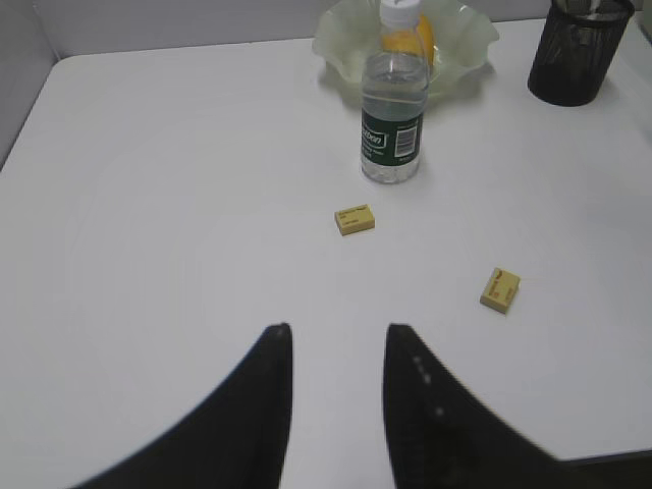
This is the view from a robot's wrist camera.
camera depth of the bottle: 43 centimetres
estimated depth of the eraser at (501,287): 40 centimetres
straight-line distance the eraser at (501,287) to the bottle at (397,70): 20 centimetres
